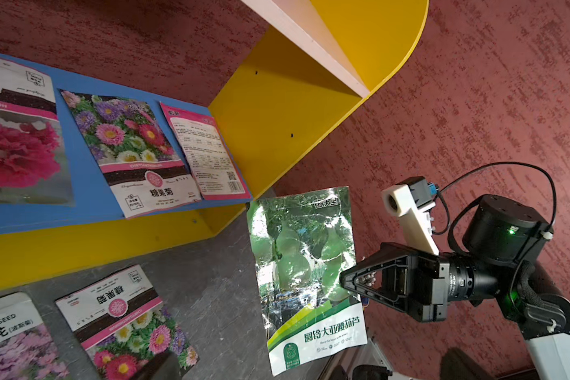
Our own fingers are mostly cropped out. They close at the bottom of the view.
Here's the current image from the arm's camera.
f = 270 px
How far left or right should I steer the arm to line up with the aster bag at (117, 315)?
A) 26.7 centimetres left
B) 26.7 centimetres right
A)
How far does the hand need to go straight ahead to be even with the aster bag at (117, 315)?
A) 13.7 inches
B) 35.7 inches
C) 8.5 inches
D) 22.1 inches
C)
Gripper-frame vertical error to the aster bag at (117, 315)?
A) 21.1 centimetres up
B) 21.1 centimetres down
B)
